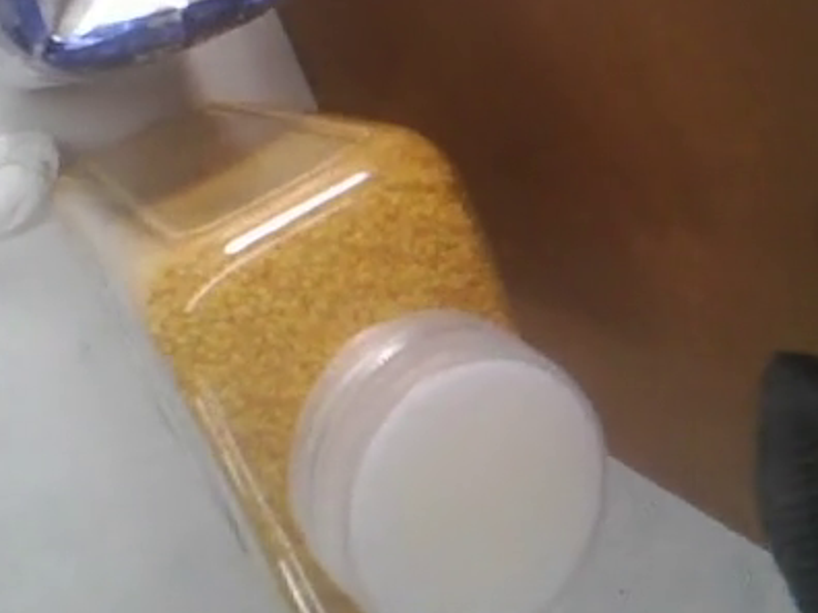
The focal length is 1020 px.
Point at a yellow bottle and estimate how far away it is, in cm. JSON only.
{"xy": [410, 459], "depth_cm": 12.6}
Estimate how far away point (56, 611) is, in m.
0.270
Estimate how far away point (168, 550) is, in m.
0.280
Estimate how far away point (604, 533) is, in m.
0.338
